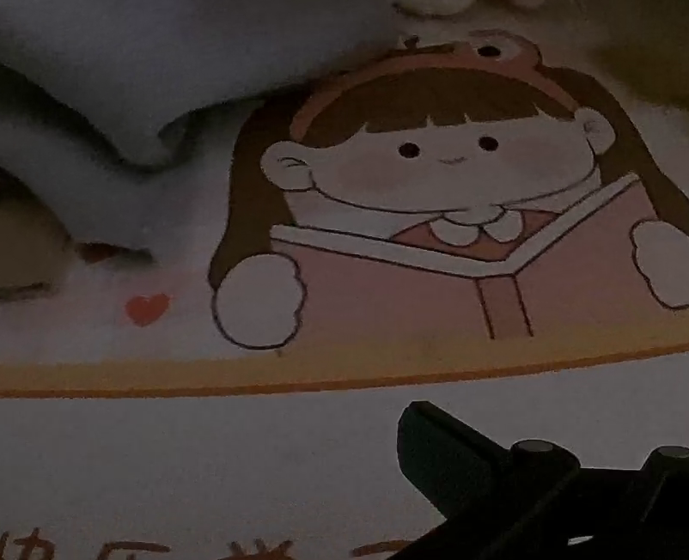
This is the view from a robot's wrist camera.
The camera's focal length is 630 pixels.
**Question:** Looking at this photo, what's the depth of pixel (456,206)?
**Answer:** 25.3 centimeters

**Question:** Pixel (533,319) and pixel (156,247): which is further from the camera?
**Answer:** pixel (156,247)

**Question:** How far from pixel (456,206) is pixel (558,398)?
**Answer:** 9.2 centimeters

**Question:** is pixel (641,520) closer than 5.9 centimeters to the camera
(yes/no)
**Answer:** no

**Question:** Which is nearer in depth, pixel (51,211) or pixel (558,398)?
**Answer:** pixel (558,398)

